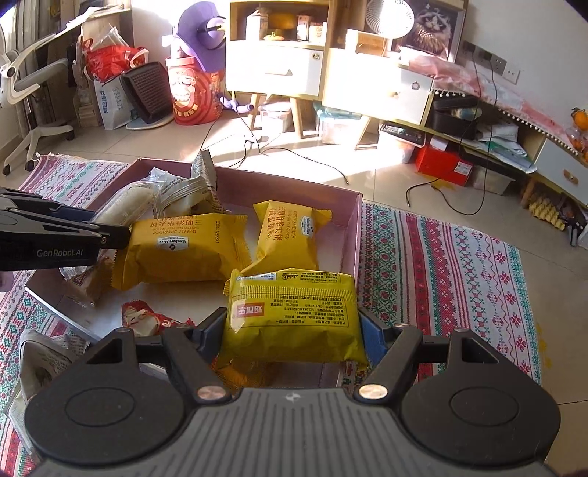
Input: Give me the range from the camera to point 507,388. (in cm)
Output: 4.6
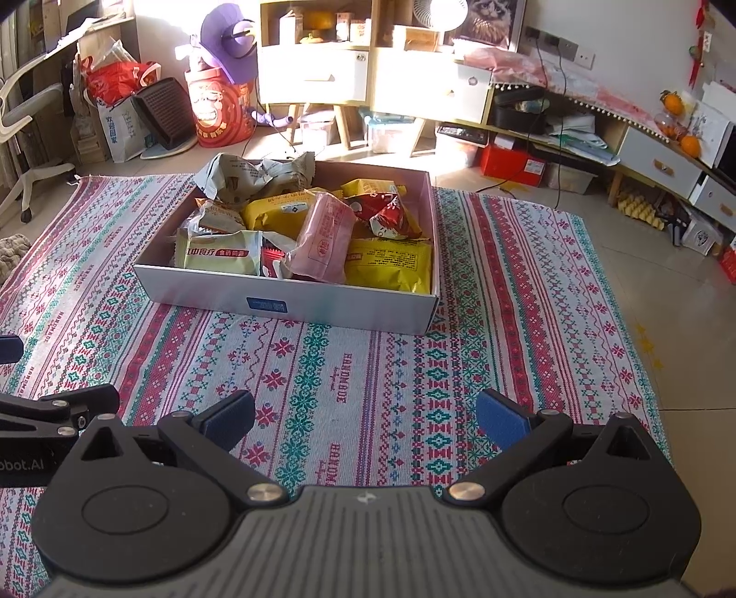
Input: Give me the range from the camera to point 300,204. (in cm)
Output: 29.1
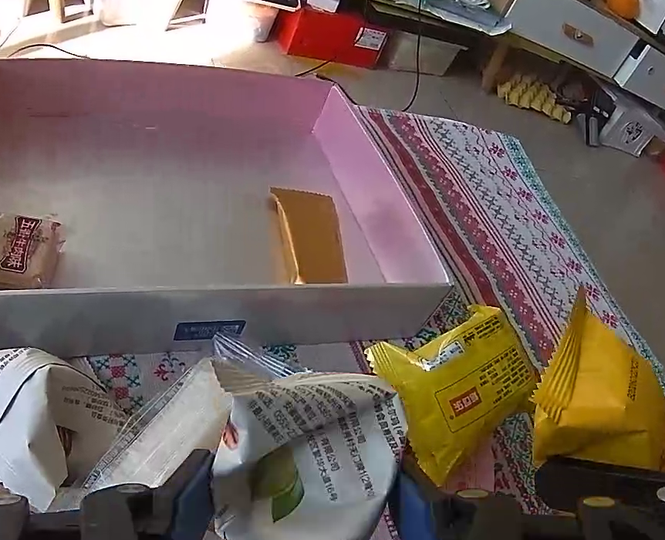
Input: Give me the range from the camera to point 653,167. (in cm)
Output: 178.8
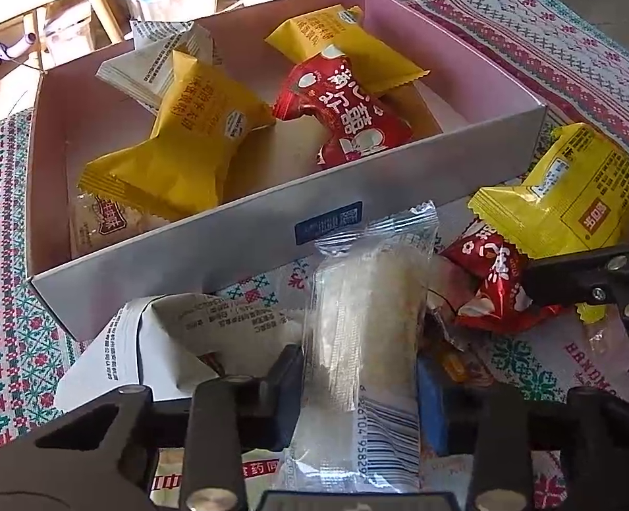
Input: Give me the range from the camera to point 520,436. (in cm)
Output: 7.6
